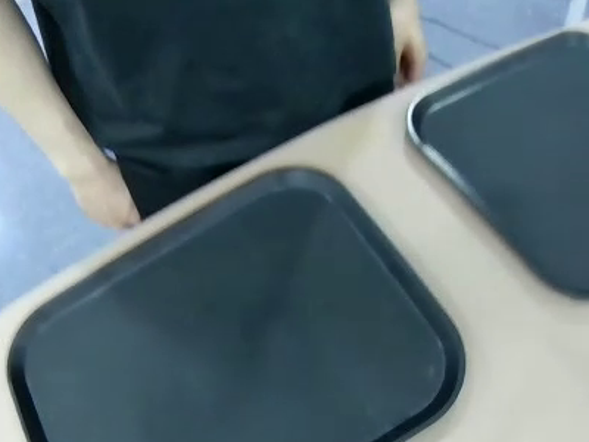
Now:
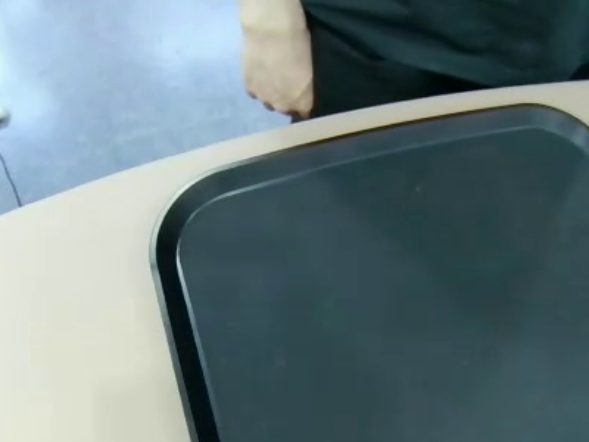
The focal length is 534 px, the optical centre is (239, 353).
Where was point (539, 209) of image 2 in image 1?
[278, 261]
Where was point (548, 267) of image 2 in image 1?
[287, 306]
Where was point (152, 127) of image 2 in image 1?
[79, 235]
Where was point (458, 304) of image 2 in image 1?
[213, 356]
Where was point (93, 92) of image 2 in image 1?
[23, 214]
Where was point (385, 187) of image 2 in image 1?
[155, 284]
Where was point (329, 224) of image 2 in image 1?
[118, 324]
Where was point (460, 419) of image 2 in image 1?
[223, 440]
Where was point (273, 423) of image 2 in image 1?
out of view
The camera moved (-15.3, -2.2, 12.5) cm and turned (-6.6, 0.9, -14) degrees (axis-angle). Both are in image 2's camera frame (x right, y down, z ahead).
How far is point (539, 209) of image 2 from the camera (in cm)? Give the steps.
Match in image 1: (278, 261)
Lens distortion: too large to triangulate
Depth ≈ 31.4 cm
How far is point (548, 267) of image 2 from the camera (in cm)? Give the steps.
Match in image 1: (287, 306)
Lens distortion: too large to triangulate
Depth ≈ 30.2 cm
